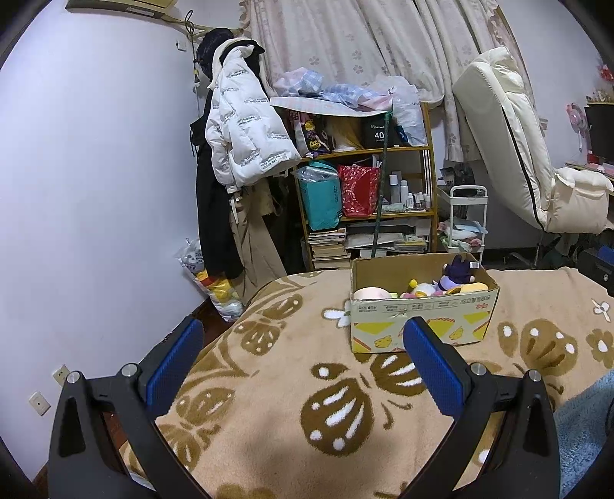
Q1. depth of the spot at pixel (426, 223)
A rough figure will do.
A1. I'd estimate 113 cm.

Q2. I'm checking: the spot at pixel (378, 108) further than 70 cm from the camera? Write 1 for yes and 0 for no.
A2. 1

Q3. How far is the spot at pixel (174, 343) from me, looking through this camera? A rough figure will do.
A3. Roughly 8 cm from the viewpoint.

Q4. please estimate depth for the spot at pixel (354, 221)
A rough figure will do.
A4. Estimated at 119 cm.

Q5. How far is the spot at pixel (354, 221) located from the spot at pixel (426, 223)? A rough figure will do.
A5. About 39 cm, straight-line.

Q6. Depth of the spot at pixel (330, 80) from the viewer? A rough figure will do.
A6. Estimated at 113 cm.

